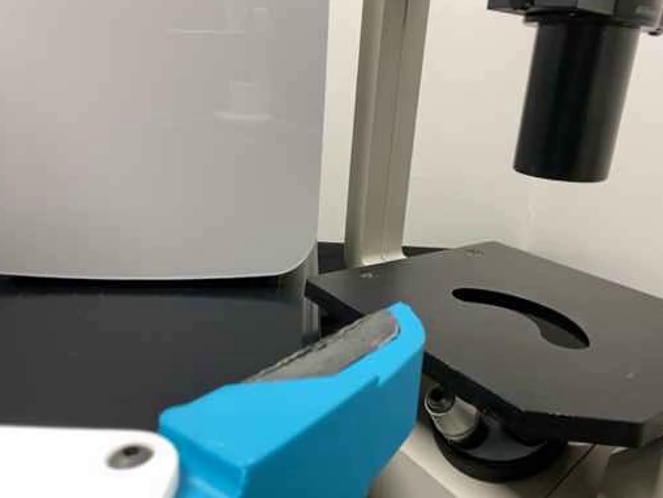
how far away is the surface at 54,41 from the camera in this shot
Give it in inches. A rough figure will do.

around 16 in

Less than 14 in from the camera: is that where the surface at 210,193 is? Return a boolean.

false

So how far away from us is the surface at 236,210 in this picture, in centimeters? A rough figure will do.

around 46 cm

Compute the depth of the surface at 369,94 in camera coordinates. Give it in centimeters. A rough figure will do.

around 43 cm

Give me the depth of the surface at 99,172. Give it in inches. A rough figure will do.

around 17 in

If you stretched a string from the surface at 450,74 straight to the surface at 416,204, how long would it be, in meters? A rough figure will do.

around 0.19 m

